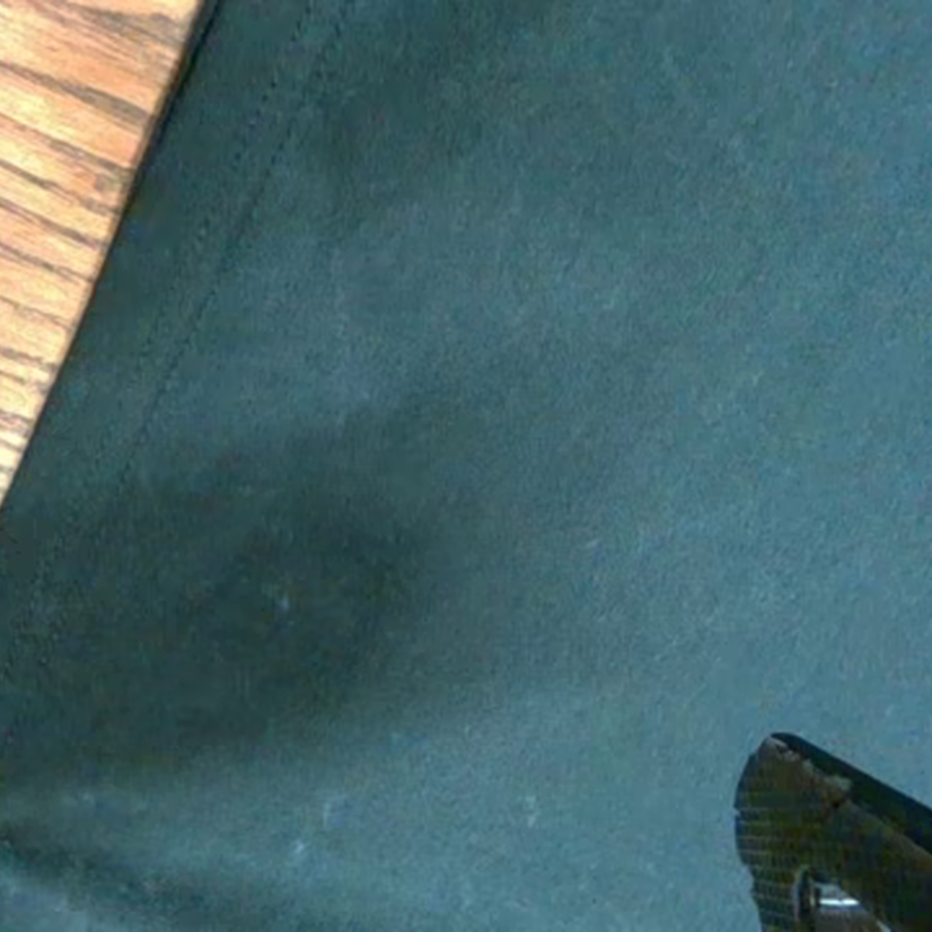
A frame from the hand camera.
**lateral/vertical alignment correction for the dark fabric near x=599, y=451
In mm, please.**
51 mm right and 1 mm up in the gripper frame.

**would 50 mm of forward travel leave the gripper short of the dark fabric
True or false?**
true

